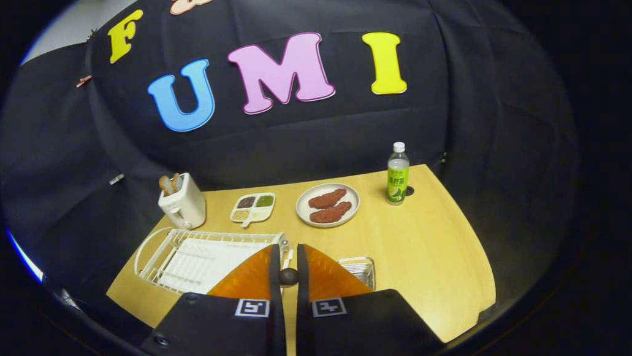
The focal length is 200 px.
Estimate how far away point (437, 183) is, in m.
0.561
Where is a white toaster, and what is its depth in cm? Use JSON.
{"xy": [182, 204], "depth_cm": 59.6}
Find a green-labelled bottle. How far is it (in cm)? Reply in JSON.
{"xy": [398, 175], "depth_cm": 48.7}
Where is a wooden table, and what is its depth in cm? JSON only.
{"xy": [433, 242], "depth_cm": 37.4}
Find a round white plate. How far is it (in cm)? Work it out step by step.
Location: (350, 198)
Endpoints: (295, 209), (359, 201)
Size in the image = sqrt((359 - 295)^2 + (209 - 201)^2) = 64 px
Actual size ≈ 20.2 cm
Depth = focal length * actual size / size in the image = 200 * 20.2 / 64 = 63.1 cm
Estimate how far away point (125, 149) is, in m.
0.803
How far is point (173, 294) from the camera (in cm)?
36.9
